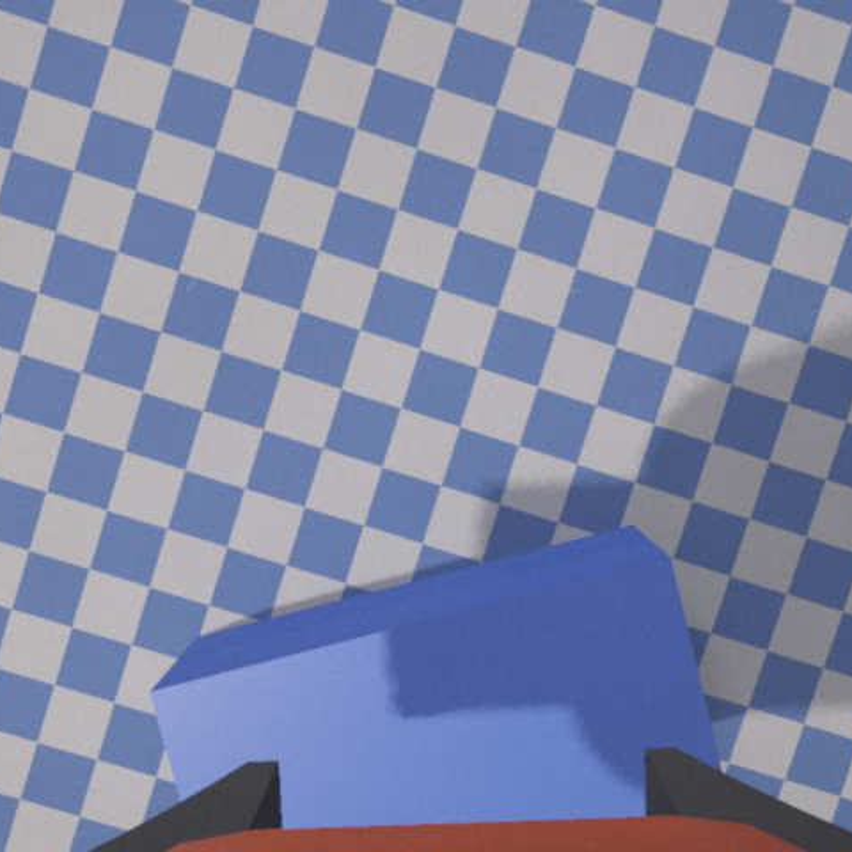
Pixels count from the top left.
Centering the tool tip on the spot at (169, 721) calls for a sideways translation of 55 mm to the left.
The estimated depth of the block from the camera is 186 mm.
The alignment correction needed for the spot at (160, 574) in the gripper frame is 66 mm to the left and 15 mm up.
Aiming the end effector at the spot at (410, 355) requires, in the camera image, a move up.
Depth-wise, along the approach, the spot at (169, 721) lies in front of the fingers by 39 mm.
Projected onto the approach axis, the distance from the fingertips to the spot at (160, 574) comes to 76 mm.
